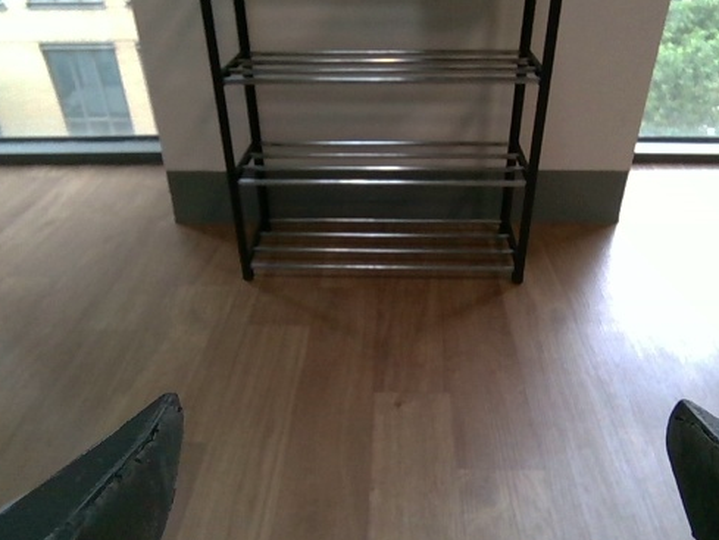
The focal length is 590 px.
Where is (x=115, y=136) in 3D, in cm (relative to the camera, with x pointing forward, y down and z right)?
(164.6, -37.0, -67.6)

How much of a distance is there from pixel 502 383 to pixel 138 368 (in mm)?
539

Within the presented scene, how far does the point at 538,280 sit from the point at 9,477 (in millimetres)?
868

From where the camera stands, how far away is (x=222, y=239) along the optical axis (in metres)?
1.24

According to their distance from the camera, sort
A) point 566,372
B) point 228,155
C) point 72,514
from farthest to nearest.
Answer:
point 228,155 > point 566,372 > point 72,514

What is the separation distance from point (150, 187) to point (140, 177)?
0.08 meters

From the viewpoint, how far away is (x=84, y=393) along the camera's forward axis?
83.9 cm

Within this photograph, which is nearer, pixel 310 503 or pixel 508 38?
pixel 310 503

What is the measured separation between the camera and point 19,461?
0.74 meters

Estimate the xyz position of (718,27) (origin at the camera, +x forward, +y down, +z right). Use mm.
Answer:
(1445, -611, 902)

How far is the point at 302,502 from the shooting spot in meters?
0.67

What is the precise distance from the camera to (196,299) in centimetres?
104.4

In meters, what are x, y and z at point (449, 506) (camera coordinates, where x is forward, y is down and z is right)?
(0.661, 0.272, 0.103)

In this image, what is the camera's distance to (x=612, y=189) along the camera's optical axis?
4.037 ft

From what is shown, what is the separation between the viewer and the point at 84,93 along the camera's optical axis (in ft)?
5.21

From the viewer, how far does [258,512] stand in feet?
2.18

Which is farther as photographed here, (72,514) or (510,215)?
(510,215)

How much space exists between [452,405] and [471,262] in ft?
1.30

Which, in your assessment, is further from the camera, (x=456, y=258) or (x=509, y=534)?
(x=456, y=258)

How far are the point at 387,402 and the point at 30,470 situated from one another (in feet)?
1.50

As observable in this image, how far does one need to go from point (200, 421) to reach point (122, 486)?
753 millimetres

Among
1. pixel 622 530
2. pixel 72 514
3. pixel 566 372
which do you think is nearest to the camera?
pixel 72 514

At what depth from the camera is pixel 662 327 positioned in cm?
93.4
